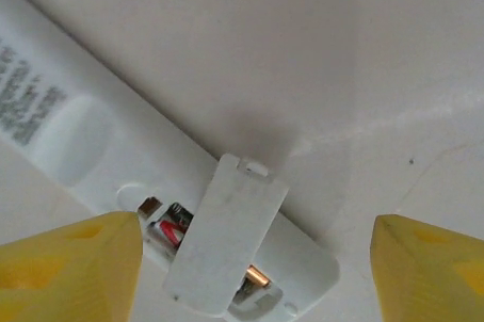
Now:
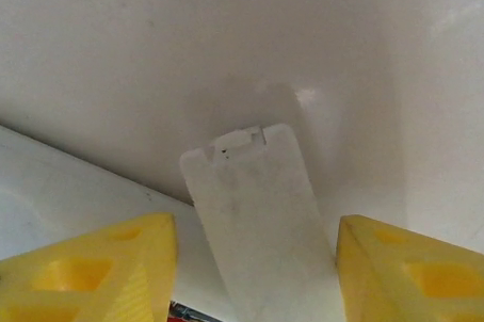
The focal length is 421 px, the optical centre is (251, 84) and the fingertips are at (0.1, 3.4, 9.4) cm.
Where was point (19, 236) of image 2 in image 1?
[96, 134]
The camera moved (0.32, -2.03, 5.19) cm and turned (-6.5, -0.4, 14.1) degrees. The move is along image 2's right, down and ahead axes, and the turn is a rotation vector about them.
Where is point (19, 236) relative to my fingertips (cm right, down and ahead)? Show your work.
In image 1: (96, 134)
Lens distortion: small
Without the rotation = (96, 134) rotated by (6.5, 0.4, -14.1) degrees = (112, 122)
Disparity in y = 122 − 236 = -114 px
Pixels from centre = 122 − 84 = 38 px
Depth = (focal length × move down − pixels from centre × move ahead) / disparity = (421 × (-2.03) − 38 × 5.19) / (-114) = (-854.63 − 197.22) / (-114) = -1051.85 / (-114) = 9.2 cm
Right of the camera = (x − centre x) × depth / focal length = (19 − 251) × 9.2 / 421 = -5.1 cm
Down from the camera = (y − centre y) × depth / focal length = (236 − 84) × 9.2 / 421 = 3.3 cm
Offset = (right, down, depth) − fingertips = (-5.1, 3.3, 9.2) − (0.1, 3.4, 9.4) = (-5.2, -0.1, -0.2) cm
Is that point where the fingertips would close? no
